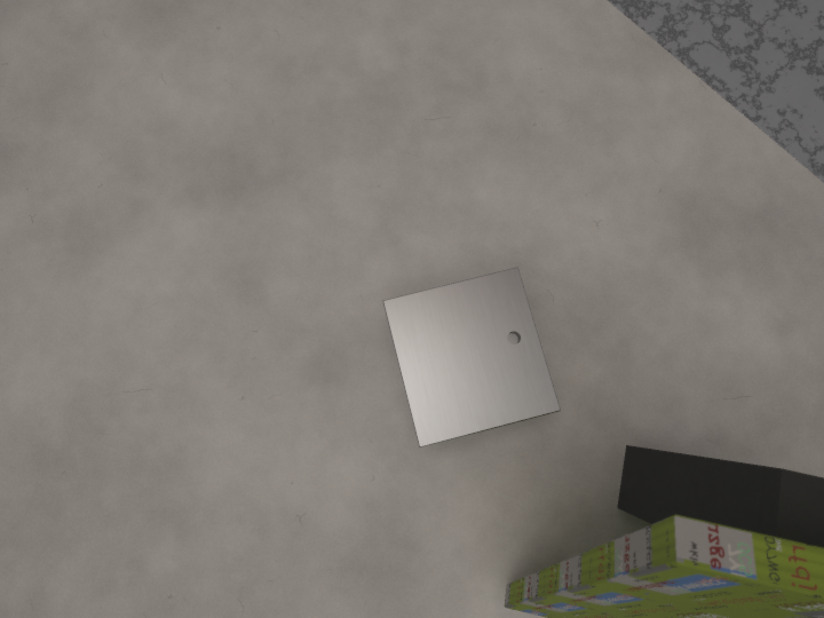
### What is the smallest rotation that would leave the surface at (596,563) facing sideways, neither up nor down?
about 0 deg

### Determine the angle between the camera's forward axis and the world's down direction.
about 11 deg

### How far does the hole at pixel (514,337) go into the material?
about 0.7 cm

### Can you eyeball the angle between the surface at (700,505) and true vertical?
about 0 deg

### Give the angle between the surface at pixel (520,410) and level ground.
about 0 deg

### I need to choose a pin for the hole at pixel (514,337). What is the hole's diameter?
about 0.6 cm

